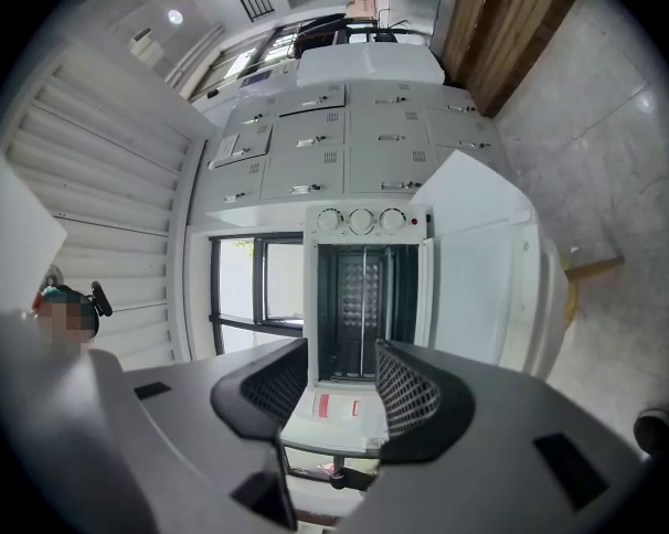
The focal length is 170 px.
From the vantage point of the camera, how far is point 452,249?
0.792 feet

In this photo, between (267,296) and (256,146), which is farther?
(267,296)

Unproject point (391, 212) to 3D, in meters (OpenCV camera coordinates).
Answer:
(0.109, -0.105, 0.301)

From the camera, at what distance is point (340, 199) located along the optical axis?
0.735 meters

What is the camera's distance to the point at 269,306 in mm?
1689

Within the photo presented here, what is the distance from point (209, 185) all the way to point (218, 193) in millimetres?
950

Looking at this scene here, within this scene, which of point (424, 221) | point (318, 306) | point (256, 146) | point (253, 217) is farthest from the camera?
point (253, 217)

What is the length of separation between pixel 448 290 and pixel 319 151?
85.3 cm

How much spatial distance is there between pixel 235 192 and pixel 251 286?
3.628ft

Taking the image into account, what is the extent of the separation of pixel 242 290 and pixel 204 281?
1.565 ft

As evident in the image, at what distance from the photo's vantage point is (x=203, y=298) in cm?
161.9

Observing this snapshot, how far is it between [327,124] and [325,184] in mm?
390

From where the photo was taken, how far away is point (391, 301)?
36.0cm

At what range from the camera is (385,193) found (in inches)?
27.42

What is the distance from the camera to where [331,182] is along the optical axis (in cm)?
74.0

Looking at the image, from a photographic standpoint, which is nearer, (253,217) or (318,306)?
(318,306)

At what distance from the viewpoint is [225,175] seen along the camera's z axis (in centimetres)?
85.9

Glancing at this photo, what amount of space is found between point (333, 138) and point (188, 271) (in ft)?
5.994

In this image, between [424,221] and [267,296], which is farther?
[267,296]

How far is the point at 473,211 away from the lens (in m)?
0.182

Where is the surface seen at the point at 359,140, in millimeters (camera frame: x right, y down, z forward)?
(122, -640, 715)

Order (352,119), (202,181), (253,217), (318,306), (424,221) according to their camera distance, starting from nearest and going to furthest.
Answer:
(424,221)
(318,306)
(352,119)
(253,217)
(202,181)

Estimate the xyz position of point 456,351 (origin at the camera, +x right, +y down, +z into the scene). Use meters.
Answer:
(0.182, 0.129, 0.203)
